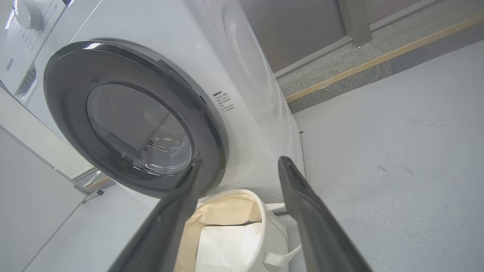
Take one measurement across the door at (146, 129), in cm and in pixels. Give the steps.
True size ~ 46.7 cm
Edges: (57, 51), (214, 188)
Apparent size = sqrt((214 - 57)**2 + (188 - 51)**2) = 208 px
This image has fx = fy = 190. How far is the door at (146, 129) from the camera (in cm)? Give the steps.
Distance from the camera = focal length * true size / apparent size = 190 * 46.7 / 208 = 42.7 cm
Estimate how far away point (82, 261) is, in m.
1.116
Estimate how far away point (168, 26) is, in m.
0.329
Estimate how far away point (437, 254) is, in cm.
36.7
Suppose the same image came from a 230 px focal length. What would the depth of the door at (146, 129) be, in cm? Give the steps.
Distance from the camera = focal length * true size / apparent size = 230 * 46.7 / 208 = 51.6 cm
